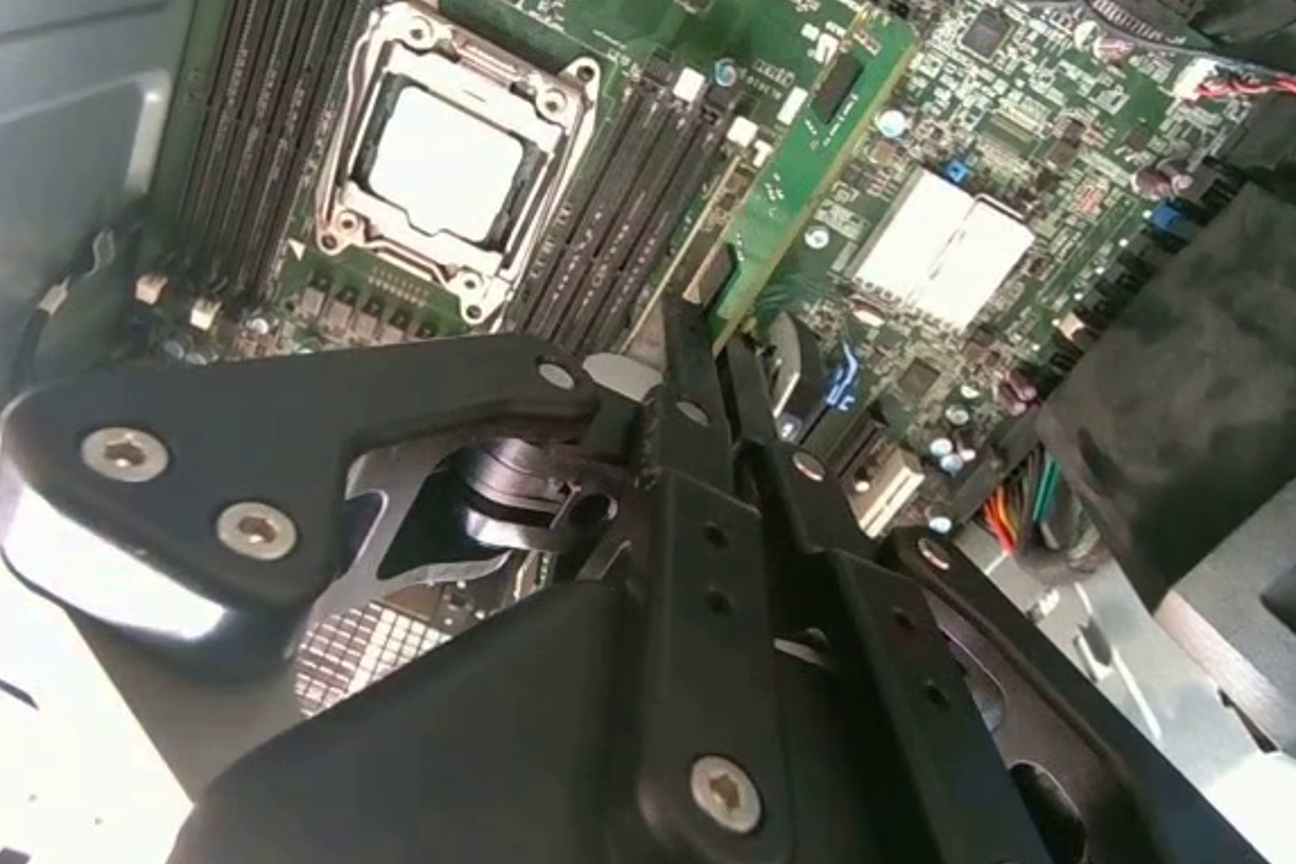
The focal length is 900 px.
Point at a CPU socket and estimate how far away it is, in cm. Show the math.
Pixel: (460, 143)
Edge pixels: (391, 262), (496, 49)
Apparent span = sqrt((496 - 391)^2 + (262 - 49)^2) = 237 px
Physical span ≈ 8.2 cm
Depth = focal length * physical span / apparent span = 900 * 8.2 / 237 = 31.1 cm
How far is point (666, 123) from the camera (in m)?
0.286
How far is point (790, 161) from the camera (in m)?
0.170
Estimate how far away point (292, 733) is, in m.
0.064
